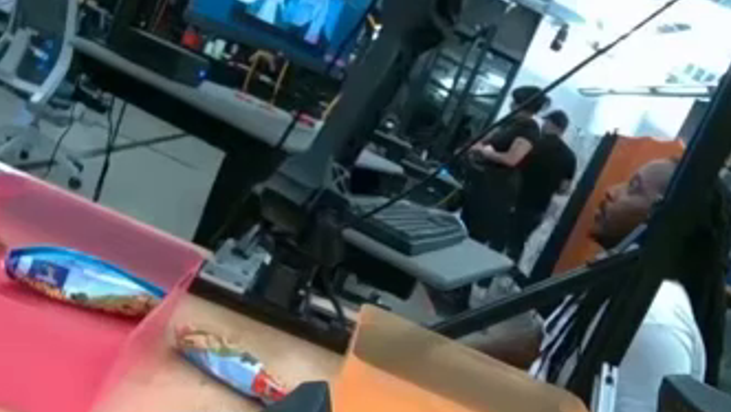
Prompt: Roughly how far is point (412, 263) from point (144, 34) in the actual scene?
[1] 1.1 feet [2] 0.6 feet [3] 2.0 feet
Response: [3]

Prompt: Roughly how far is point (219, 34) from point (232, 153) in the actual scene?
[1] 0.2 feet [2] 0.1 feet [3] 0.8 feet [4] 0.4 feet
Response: [3]

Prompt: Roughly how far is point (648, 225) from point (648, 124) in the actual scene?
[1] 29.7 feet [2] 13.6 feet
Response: [2]

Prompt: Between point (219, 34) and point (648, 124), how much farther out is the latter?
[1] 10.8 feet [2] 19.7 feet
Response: [1]

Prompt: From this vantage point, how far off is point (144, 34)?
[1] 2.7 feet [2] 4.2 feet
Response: [2]

